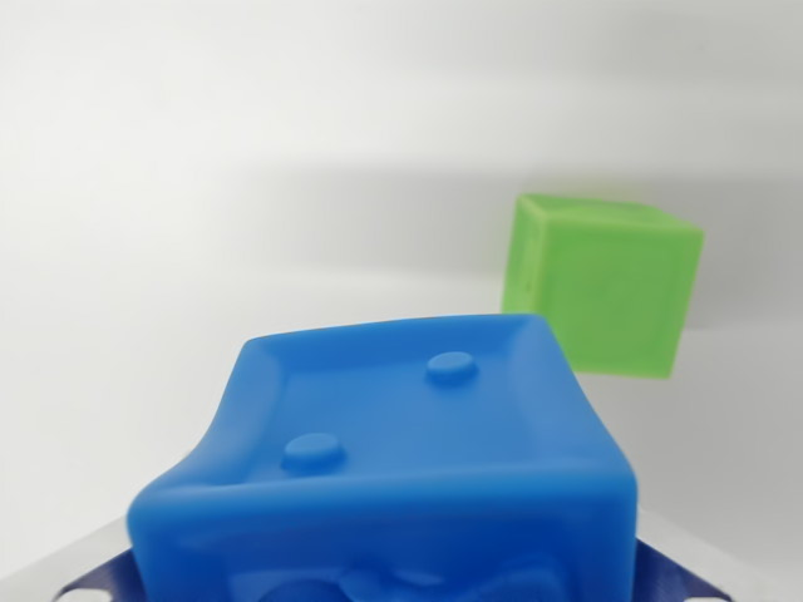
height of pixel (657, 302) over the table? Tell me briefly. It's 2.0 inches up.
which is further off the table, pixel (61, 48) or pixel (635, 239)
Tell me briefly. Pixel (635, 239) is higher.
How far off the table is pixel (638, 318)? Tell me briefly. Its height is 2.0 inches.
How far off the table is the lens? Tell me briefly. The camera is at 10.1 inches.
